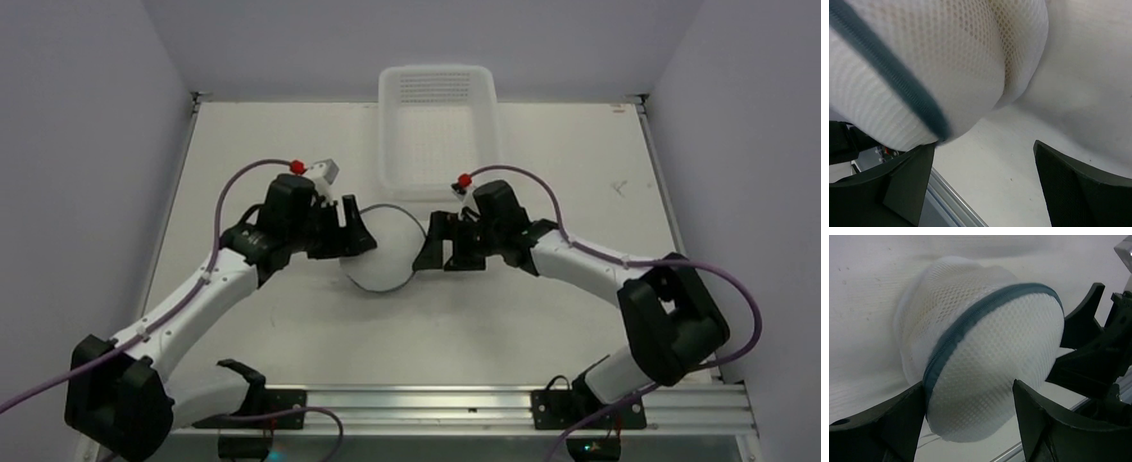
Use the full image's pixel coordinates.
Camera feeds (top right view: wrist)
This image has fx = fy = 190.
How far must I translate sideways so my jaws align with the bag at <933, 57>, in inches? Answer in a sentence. The side offset from the fingertips to the bag at <933, 57> works out to 0.9 inches left.
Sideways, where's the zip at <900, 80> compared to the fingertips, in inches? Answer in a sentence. Centering the tool tip on the zip at <900, 80> calls for a sideways translation of 1.6 inches left.
